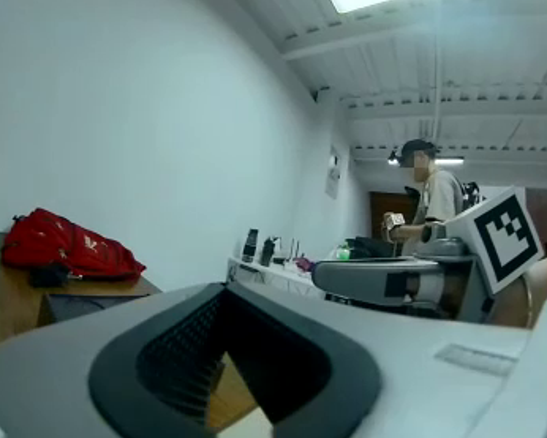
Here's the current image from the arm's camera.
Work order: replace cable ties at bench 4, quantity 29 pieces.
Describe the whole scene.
A wide-angle view of an indoor workspace with pale walls and a white ribbed ceiling. A red bag rests on a wooden surface at the left, and a white table with bottles and other items stands along the wall. On the right, a person in a dark cap stands behind grey equipment with a black-and-white square marker on it.
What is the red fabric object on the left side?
A red bag
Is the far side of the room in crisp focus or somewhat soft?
Somewhat soft
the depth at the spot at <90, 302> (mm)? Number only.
377
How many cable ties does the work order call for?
The work order calls for 29 pieces.
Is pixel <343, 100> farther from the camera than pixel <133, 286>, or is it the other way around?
pixel <343, 100>
